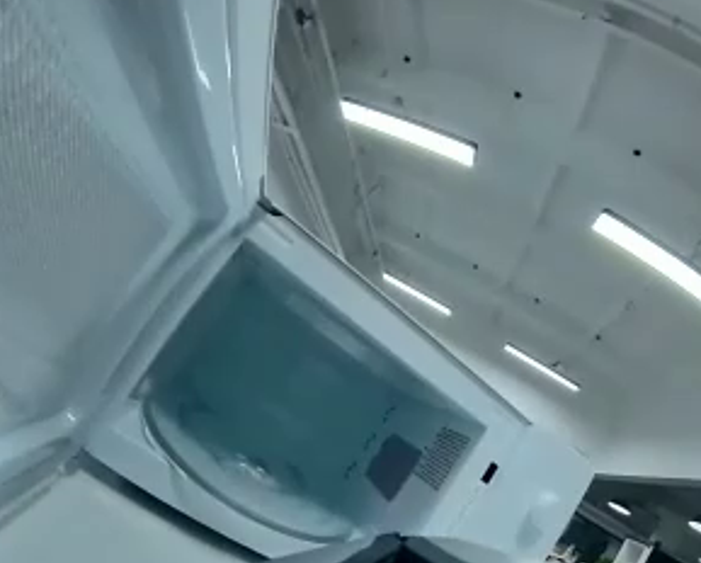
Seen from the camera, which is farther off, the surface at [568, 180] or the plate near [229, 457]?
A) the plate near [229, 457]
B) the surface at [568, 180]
B
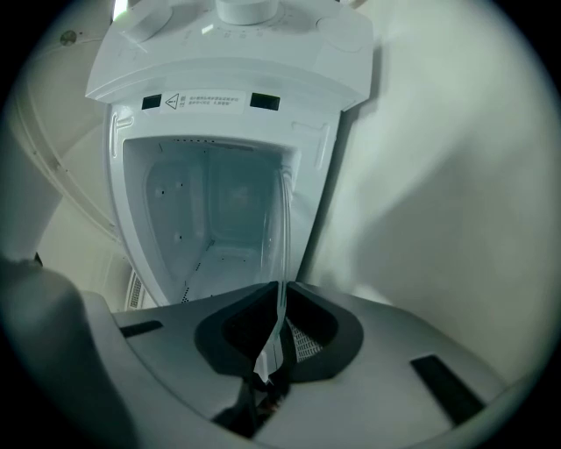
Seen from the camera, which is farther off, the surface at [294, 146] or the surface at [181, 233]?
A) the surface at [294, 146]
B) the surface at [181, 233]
B
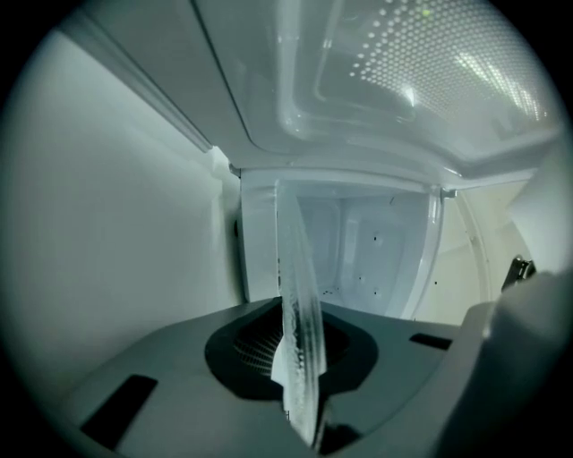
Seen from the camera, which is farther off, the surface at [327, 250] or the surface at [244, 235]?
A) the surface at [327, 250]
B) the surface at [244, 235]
A
